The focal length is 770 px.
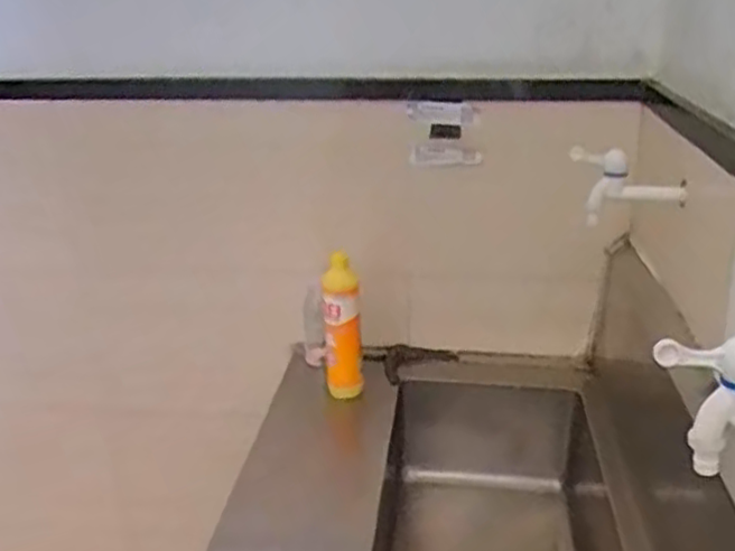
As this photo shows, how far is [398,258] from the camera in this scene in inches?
50.76

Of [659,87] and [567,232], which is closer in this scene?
[659,87]

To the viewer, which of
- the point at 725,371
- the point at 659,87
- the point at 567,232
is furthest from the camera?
the point at 567,232

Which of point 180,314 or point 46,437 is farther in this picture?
point 46,437

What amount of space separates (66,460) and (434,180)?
1.031 m

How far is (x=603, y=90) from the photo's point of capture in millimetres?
1103

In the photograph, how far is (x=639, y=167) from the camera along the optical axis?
110.2cm

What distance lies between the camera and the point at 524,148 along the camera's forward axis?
1.142 m

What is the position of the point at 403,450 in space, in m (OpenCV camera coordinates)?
(0.065, 0.312, 1.365)

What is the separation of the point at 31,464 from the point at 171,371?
409 millimetres

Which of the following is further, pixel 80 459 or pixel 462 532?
pixel 80 459

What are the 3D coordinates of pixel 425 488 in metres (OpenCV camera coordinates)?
(0.102, 0.376, 1.348)

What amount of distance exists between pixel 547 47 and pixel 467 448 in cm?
68.4

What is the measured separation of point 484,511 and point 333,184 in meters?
0.620

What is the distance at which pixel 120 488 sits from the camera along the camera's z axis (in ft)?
5.598

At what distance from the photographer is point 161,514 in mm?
1766

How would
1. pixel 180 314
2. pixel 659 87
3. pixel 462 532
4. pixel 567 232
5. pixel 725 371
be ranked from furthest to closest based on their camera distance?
pixel 180 314 > pixel 462 532 > pixel 567 232 > pixel 659 87 > pixel 725 371

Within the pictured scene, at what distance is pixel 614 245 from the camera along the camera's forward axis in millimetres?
1186

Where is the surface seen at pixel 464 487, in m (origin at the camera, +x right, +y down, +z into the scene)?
(0.169, 0.370, 1.335)

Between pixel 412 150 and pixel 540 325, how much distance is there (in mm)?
369

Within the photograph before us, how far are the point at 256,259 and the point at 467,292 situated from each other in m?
0.425

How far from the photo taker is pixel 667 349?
0.493 m

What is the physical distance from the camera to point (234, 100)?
121.6cm
